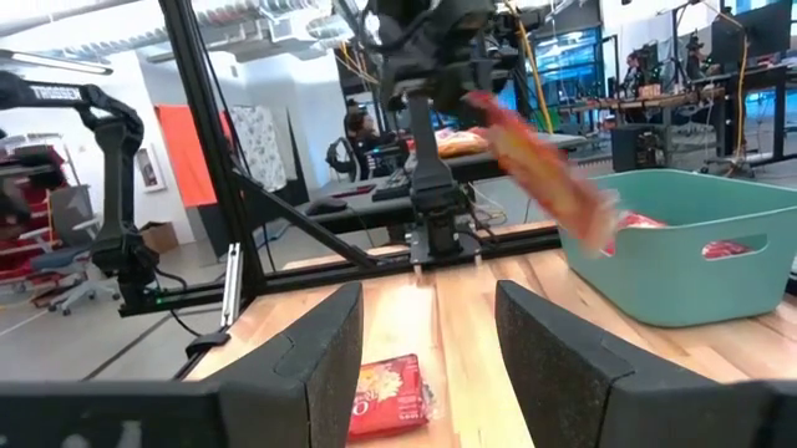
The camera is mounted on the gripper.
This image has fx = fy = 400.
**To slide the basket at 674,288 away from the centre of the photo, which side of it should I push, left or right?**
left

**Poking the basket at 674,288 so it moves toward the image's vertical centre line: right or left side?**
right

